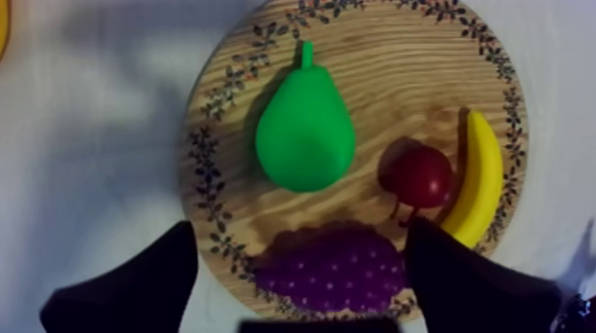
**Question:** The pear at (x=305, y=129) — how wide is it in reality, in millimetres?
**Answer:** 67 millimetres

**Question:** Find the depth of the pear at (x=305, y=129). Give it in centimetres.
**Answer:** 22.6 centimetres

